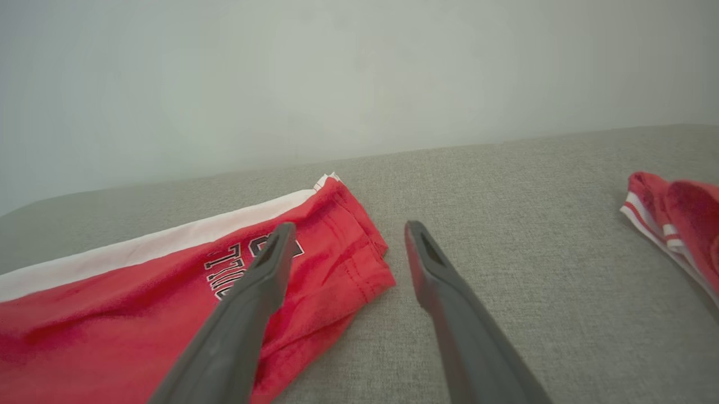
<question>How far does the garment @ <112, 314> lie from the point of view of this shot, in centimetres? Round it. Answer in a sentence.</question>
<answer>It's 15 centimeters away.</answer>
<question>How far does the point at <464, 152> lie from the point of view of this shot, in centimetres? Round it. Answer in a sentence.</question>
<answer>The camera is 24 centimeters from the point at <464, 152>.</answer>
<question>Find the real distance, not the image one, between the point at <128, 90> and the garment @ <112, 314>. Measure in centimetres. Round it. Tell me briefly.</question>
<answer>About 39 centimeters, straight-line.</answer>
